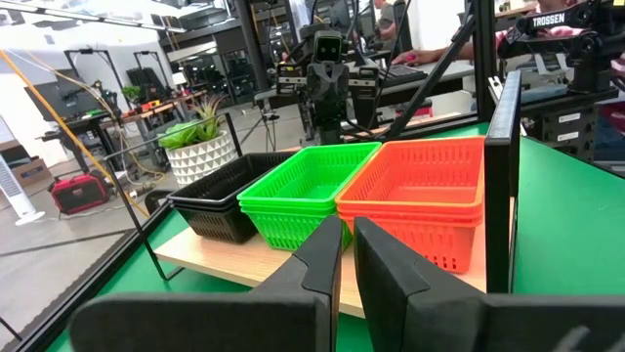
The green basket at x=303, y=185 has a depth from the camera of 0.436 m.
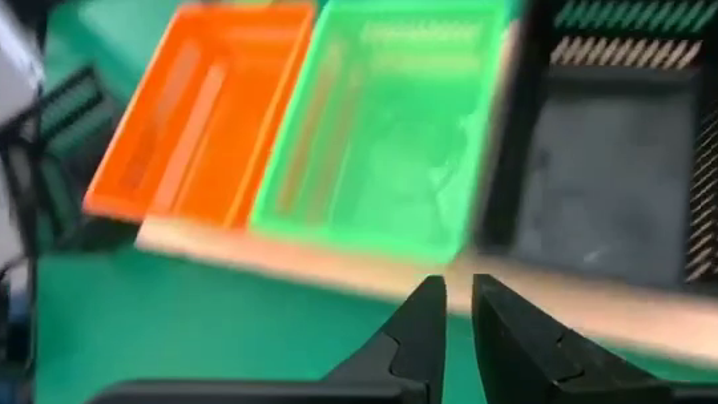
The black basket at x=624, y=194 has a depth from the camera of 0.231 m.
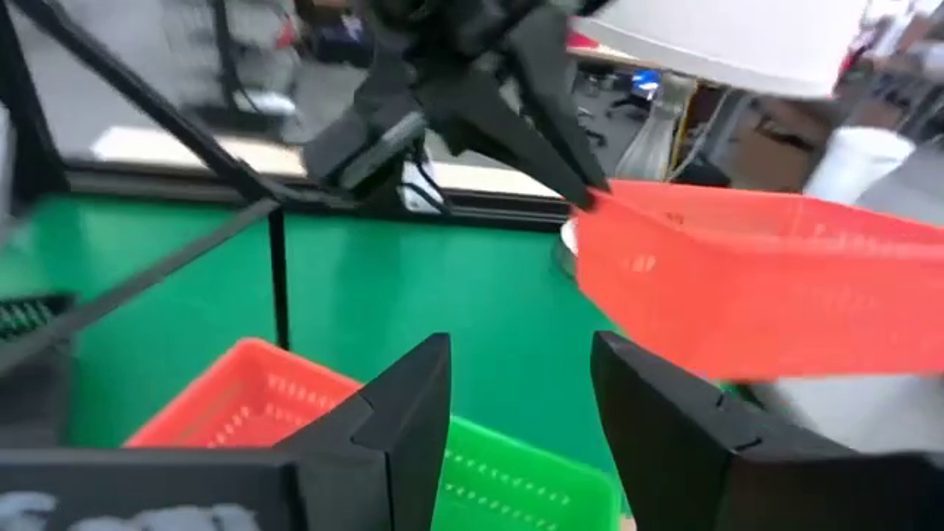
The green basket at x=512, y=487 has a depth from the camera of 0.262 m.
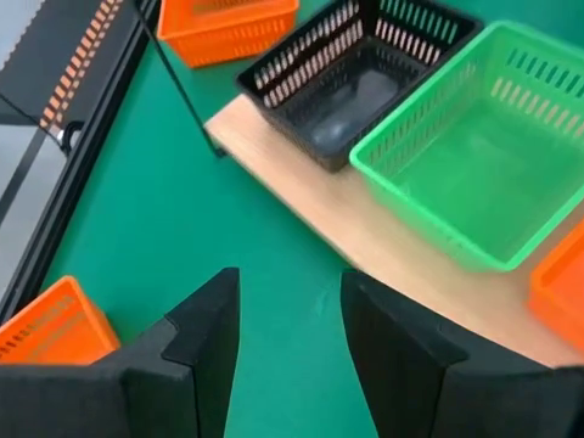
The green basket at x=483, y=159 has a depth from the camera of 0.293 m.
